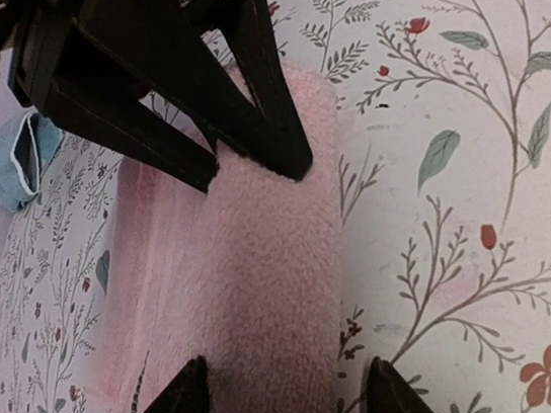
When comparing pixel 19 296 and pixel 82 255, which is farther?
pixel 19 296

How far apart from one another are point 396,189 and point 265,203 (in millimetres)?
51

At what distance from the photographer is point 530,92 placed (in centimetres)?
10.0

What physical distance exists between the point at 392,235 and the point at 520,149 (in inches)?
2.17

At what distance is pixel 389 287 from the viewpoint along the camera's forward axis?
107 mm

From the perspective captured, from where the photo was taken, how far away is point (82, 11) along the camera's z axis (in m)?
0.067

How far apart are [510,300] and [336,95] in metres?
0.112

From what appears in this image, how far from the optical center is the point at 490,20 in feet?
0.387

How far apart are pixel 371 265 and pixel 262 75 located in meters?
0.073

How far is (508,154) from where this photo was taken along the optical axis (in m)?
0.098

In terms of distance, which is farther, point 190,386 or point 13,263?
point 13,263

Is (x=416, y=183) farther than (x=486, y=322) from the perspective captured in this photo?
Yes

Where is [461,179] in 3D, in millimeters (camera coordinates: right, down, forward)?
(63, -9, 106)

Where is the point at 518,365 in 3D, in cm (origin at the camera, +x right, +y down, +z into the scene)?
(6.9, 4.6, 7.5)

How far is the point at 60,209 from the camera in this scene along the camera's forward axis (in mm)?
293

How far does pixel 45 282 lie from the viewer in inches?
10.27

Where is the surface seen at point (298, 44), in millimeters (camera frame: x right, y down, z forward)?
(12, -92, 181)

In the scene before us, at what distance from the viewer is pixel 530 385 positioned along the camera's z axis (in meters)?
0.071

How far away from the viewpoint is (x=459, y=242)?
0.326ft

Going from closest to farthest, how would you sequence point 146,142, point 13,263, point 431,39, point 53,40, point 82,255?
point 53,40 → point 146,142 → point 431,39 → point 82,255 → point 13,263

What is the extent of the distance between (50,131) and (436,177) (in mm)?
457

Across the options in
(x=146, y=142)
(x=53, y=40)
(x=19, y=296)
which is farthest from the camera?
(x=19, y=296)

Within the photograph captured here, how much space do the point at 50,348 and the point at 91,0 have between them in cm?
26.2
